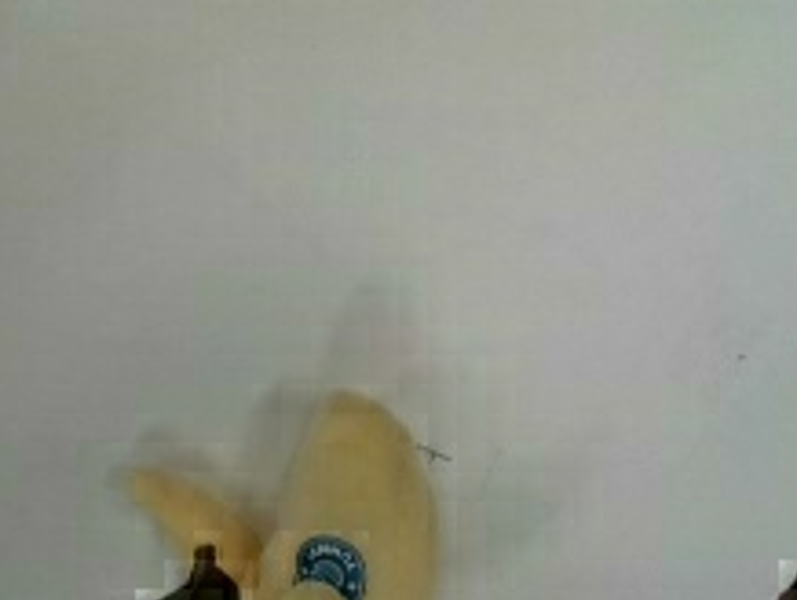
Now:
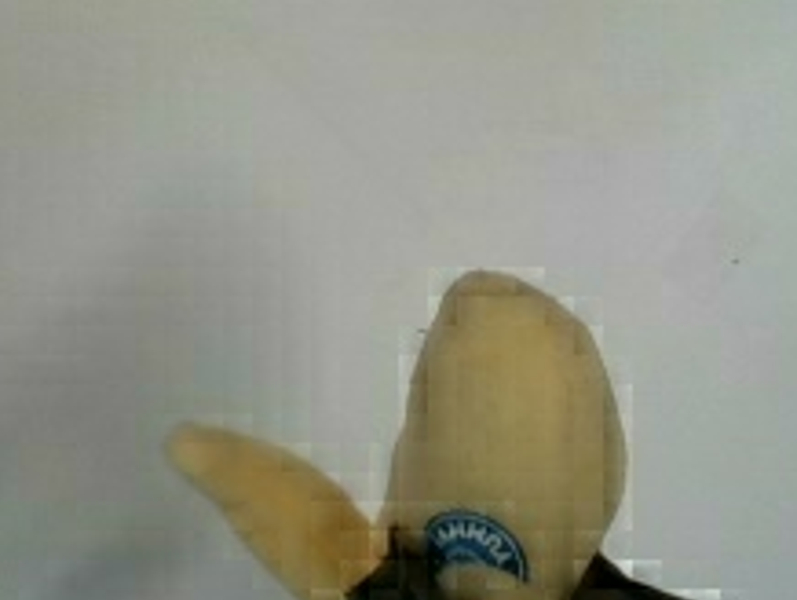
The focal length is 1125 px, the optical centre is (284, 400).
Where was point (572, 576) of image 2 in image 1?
moved
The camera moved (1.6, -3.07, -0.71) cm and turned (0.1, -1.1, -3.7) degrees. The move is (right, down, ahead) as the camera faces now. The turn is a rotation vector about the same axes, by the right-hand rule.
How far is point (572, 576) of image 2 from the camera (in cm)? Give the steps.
Same point in image 1: it moved, so can't triangulate
Estimated depth ≈ 16.7 cm
